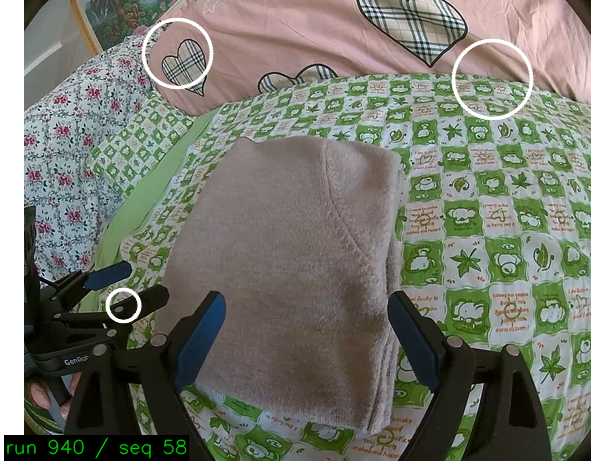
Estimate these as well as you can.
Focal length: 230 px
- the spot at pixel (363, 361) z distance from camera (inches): 5
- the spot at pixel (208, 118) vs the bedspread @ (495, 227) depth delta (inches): 16
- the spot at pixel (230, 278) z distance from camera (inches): 7
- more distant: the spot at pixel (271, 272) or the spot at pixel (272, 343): spot at pixel (271, 272)
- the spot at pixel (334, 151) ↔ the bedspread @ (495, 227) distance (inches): 7
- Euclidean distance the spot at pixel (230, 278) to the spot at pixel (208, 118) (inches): 23
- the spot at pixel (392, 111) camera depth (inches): 12
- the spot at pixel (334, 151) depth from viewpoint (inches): 9
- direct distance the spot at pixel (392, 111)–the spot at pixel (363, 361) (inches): 14
